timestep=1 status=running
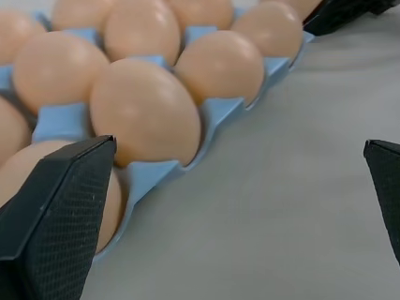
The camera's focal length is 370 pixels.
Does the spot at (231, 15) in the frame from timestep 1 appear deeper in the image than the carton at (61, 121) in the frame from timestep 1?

yes

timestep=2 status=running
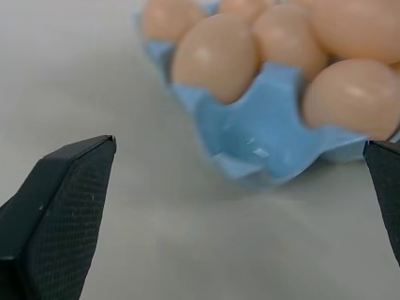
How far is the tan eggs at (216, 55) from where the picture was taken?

Its depth is about 0.167 m.

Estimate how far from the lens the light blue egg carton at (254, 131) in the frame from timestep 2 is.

It's about 0.162 m away.

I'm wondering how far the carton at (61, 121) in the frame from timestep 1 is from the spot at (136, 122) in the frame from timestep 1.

The distance is about 0.030 m.

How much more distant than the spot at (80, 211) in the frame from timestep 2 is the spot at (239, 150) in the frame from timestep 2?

Depth difference is 0.081 m.

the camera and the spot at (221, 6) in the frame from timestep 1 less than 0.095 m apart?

no

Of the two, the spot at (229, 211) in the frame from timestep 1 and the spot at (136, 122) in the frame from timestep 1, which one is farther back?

The farther one is the spot at (229, 211) in the frame from timestep 1.

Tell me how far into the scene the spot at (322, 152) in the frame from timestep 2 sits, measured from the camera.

Roughly 0.148 m.

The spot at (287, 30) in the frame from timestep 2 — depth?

The depth is 0.173 m.

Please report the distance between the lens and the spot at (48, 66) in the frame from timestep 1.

About 0.149 m.

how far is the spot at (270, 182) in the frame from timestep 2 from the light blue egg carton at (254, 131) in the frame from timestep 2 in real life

I get 0.024 m.

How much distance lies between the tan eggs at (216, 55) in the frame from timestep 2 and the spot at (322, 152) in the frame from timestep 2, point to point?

That's roughly 0.064 m.

